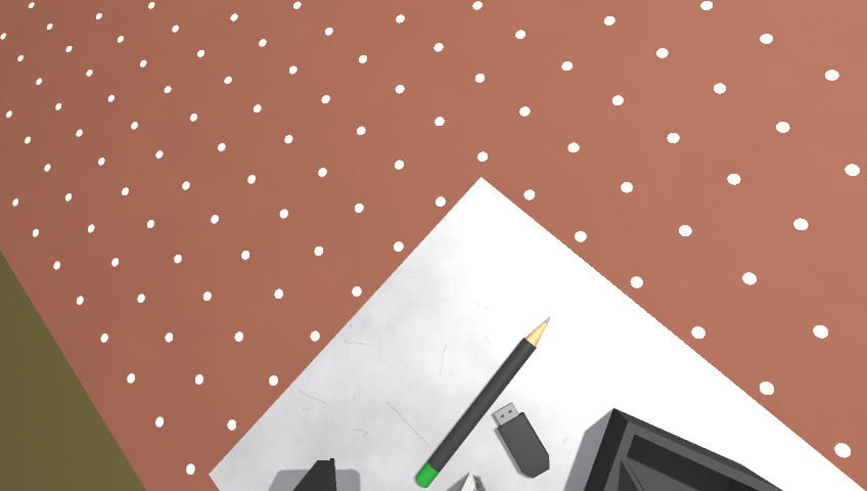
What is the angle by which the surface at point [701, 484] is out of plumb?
90 deg.
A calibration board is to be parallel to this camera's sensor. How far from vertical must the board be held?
73 deg.
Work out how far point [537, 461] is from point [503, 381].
0.054 m.
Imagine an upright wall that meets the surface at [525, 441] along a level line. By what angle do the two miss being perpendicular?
0 deg.
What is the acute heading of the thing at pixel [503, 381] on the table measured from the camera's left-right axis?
51 deg.
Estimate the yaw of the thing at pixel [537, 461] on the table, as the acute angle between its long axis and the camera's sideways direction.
60 deg.
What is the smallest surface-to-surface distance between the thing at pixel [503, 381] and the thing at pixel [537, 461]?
0.004 m.
